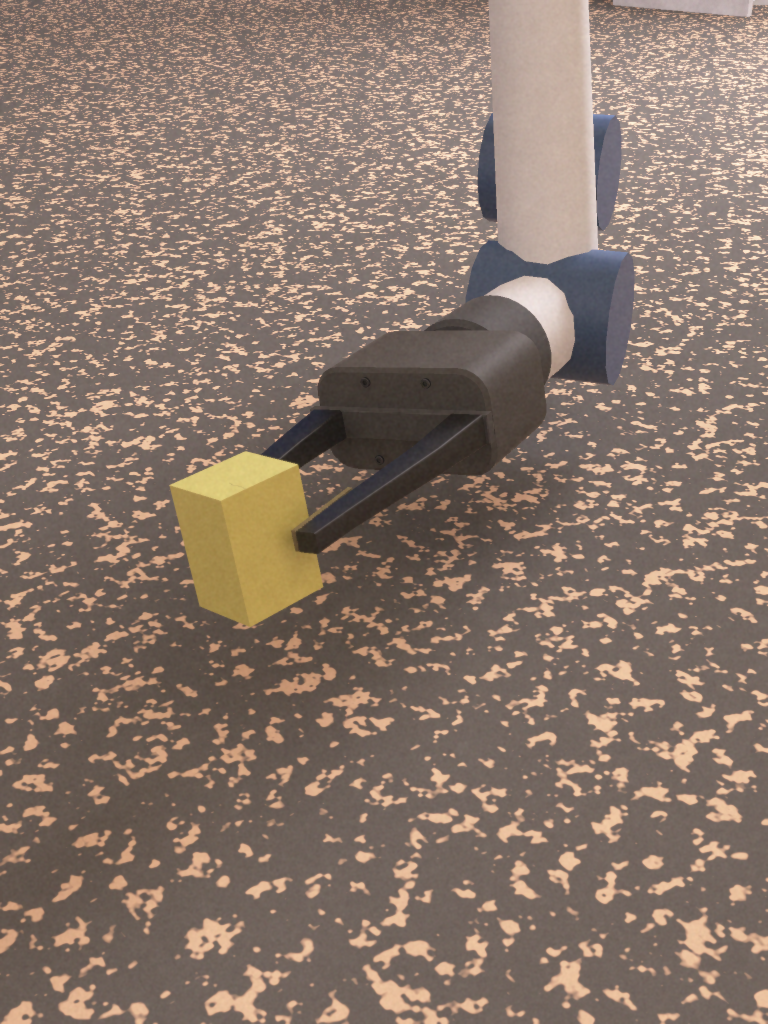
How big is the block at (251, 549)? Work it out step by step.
Actual size ≈ 6.8 cm
Edge pixels: (229, 458), (268, 616)
Apparent size = sqrt((268 - 229)^2 + (616 - 458)^2) = 163 px
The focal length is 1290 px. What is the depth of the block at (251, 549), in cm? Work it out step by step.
Distance from the camera = focal length * actual size / apparent size = 1290 * 6.8 / 163 = 53.8 cm
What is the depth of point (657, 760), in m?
0.532
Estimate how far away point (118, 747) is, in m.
0.548
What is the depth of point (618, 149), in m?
0.916
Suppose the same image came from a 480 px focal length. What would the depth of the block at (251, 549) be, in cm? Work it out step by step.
Distance from the camera = focal length * actual size / apparent size = 480 * 6.8 / 163 = 20.0 cm
